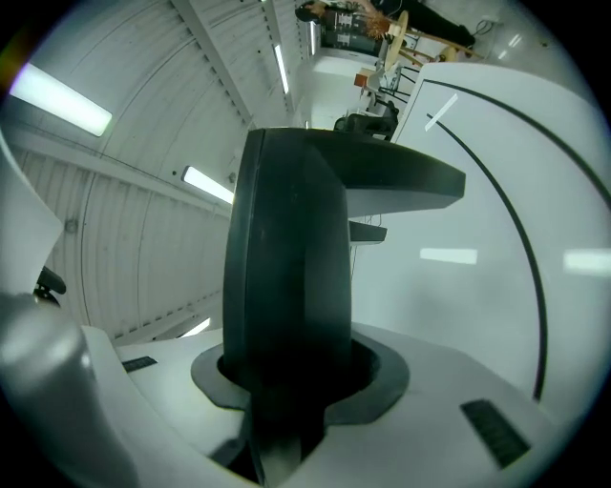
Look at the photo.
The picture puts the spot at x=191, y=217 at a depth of 190 cm.
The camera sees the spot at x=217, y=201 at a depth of 223 cm.
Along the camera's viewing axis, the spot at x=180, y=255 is 187 cm out.
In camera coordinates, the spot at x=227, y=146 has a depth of 205 cm.
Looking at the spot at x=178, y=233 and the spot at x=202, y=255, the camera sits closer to the spot at x=178, y=233.
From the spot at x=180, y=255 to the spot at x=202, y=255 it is 52 cm.
